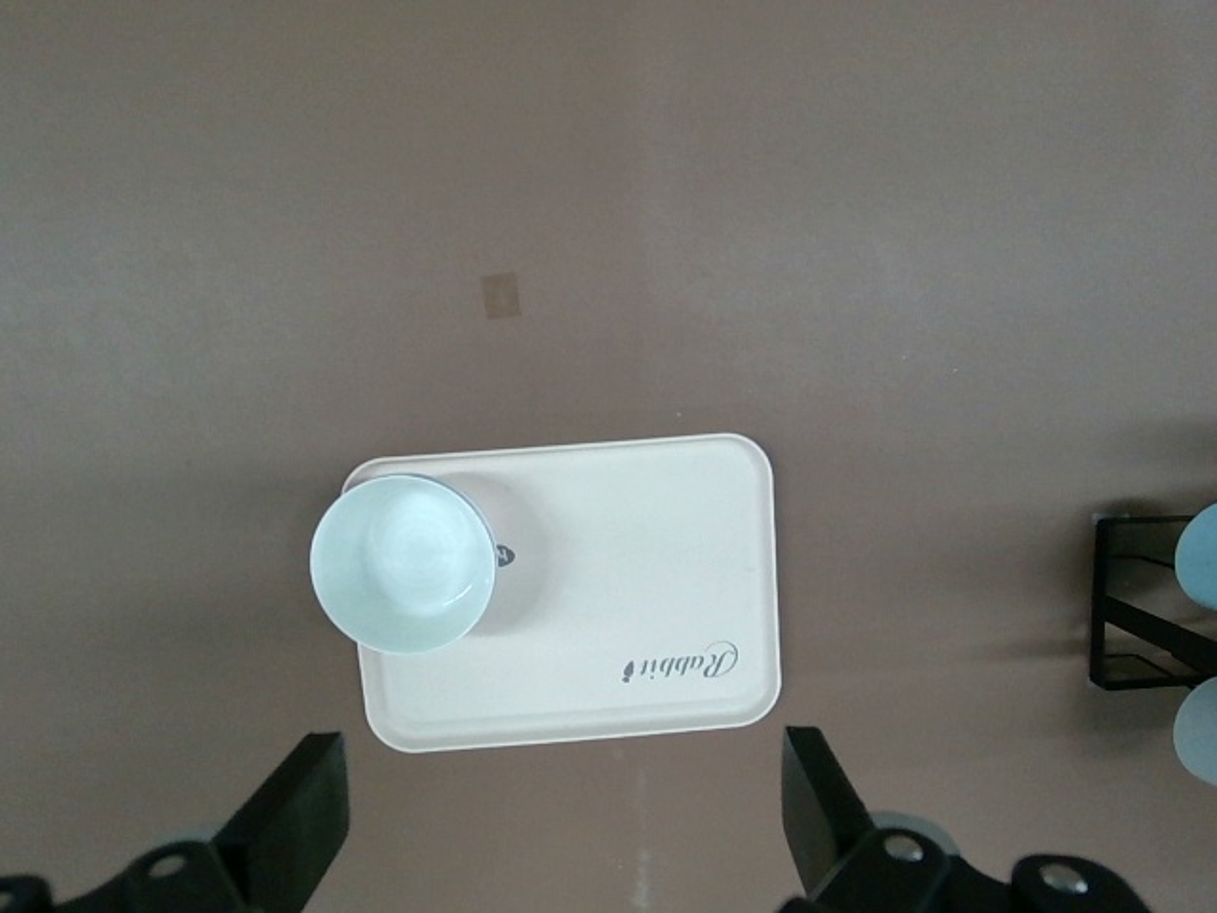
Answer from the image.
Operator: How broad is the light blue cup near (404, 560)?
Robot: 0.119 m
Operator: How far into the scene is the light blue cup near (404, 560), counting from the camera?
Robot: 0.518 m
